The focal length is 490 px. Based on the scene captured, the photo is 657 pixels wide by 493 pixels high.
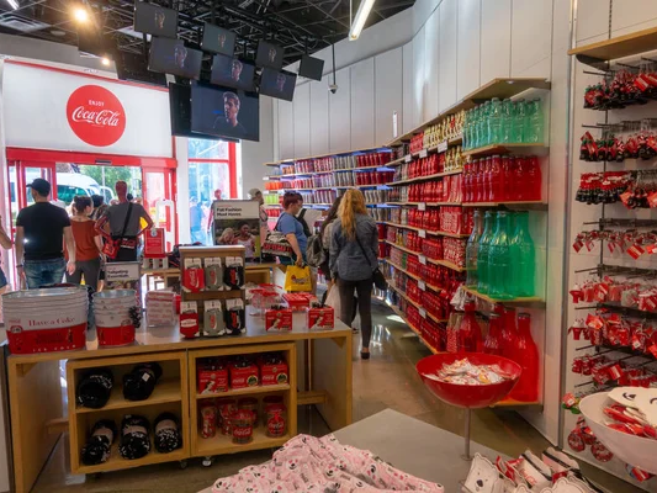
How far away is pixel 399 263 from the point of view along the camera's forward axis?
6534mm

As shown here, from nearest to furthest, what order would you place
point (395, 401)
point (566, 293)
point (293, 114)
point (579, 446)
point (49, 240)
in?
point (579, 446) < point (566, 293) < point (395, 401) < point (49, 240) < point (293, 114)

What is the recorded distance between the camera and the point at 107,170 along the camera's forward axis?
11.1 metres

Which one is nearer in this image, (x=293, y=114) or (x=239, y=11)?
(x=239, y=11)

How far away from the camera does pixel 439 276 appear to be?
479 centimetres

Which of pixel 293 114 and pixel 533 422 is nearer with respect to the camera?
pixel 533 422

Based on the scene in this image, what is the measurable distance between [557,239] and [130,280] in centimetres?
291

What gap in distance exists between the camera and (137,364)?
3145 mm

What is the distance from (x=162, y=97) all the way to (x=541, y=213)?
1062 centimetres

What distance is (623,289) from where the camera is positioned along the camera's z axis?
2.53 m

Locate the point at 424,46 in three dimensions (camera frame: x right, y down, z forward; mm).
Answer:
(1264, -2637, 6464)

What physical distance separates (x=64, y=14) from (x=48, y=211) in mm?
5866

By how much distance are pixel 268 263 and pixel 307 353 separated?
1249 millimetres

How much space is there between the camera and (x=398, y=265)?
654 centimetres

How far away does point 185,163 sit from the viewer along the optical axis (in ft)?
40.3

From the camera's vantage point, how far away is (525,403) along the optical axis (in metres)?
3.42

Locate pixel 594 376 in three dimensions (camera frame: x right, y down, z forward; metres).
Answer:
(1.42, 0.69, 2.64)

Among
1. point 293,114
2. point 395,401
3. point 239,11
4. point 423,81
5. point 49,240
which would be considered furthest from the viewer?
point 293,114

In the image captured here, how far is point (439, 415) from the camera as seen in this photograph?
380 cm

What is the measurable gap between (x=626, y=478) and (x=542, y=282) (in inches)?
49.1

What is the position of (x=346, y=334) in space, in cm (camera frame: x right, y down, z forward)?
(12, 56, 309)

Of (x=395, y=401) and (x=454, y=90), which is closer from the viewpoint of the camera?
(x=395, y=401)

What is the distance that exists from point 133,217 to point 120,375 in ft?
10.5
